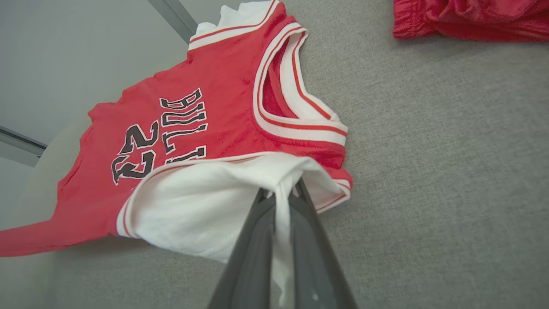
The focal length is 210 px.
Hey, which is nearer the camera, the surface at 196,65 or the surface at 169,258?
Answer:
The surface at 169,258
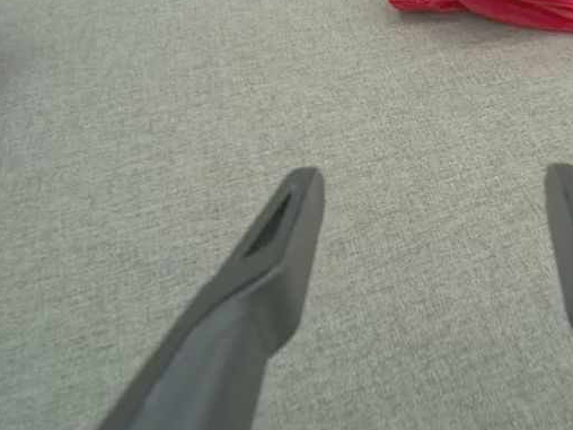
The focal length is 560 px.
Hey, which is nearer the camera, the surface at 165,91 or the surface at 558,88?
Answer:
The surface at 558,88
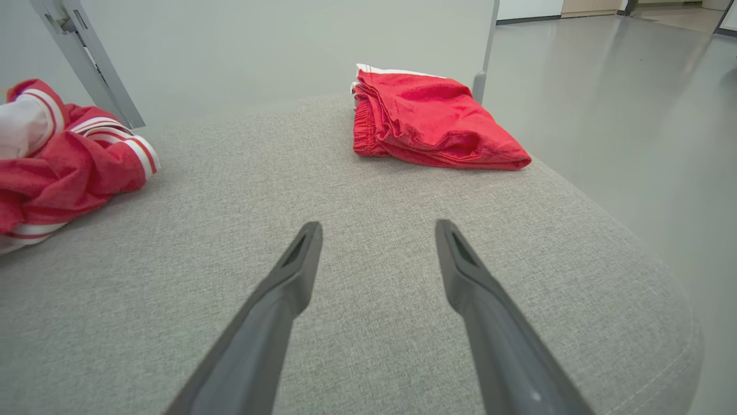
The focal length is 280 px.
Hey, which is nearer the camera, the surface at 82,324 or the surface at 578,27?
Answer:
The surface at 82,324
